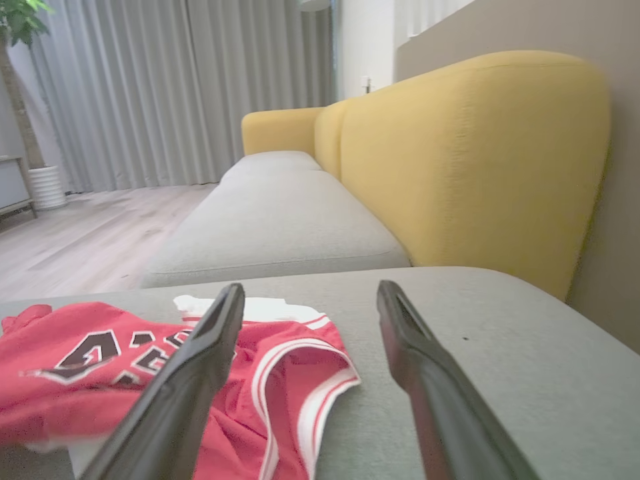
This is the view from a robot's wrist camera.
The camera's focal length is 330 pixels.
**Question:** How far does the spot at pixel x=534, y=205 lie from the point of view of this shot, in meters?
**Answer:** 0.60

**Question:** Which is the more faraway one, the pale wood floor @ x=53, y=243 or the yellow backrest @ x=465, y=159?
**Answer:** pale wood floor

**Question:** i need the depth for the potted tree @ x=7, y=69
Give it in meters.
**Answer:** 2.51

